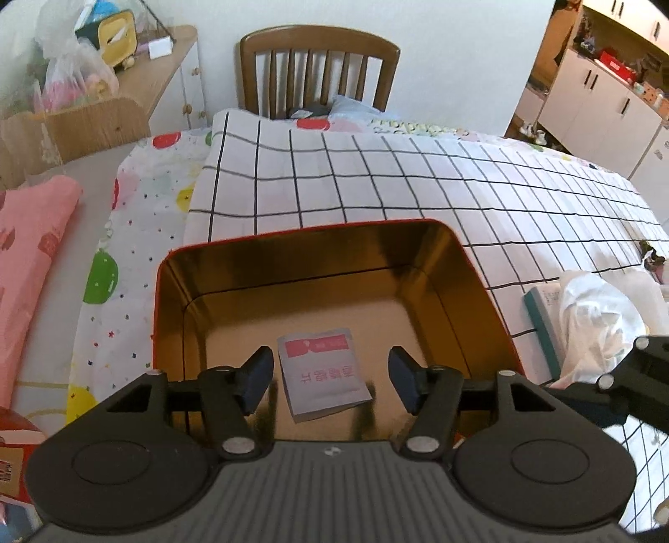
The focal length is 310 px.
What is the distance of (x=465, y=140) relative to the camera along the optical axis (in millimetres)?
389

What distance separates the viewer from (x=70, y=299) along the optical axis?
0.197 m

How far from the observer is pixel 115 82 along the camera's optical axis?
0.370m

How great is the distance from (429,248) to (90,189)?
0.360 metres

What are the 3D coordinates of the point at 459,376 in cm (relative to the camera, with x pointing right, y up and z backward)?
(4.1, -3.2, -9.2)

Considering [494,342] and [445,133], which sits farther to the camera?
[445,133]

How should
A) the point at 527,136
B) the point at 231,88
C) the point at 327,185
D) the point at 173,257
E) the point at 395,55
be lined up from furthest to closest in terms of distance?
the point at 527,136 > the point at 231,88 > the point at 395,55 > the point at 327,185 > the point at 173,257

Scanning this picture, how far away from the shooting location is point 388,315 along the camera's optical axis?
0.221 metres

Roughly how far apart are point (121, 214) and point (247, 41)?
0.722 metres

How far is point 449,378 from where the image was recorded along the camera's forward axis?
92 mm

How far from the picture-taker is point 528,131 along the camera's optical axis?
207.1cm

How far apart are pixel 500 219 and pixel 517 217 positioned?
0.096 feet

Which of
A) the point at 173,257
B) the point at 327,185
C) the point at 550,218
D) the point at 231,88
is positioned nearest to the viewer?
the point at 173,257

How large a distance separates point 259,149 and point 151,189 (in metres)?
0.119

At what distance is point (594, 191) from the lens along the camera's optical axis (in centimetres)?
39.4

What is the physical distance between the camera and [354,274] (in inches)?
9.10

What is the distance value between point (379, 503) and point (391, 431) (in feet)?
0.485

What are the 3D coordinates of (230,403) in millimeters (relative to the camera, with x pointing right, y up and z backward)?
(-28, -34, -78)

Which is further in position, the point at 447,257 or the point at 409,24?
the point at 409,24

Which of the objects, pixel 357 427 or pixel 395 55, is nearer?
pixel 357 427

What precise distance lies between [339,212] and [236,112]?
169 mm

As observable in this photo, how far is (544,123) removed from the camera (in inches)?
77.83

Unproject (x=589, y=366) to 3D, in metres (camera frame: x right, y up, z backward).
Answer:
(0.187, -0.064, -0.163)
